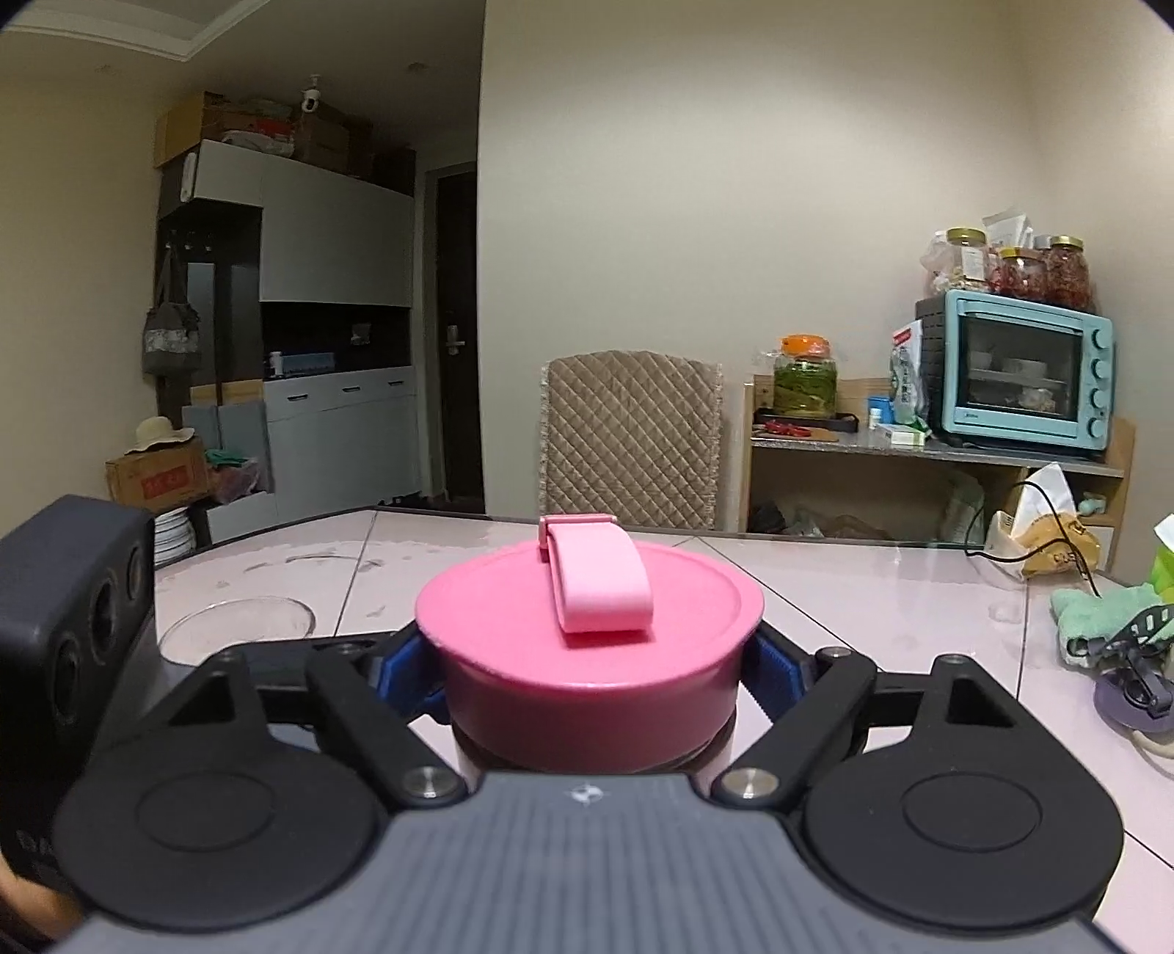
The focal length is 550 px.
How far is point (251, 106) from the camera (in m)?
1.610
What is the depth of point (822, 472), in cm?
118.6
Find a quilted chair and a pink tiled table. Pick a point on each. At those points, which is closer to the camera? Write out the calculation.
Quilted chair: pixel (630, 439), depth ≈ 122.4 cm
Pink tiled table: pixel (843, 587), depth ≈ 45.4 cm
Compare the depths: 45.4 < 122.4
Closer to the camera: pink tiled table
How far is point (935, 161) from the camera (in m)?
0.958
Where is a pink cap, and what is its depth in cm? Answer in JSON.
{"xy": [587, 630], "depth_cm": 11.7}
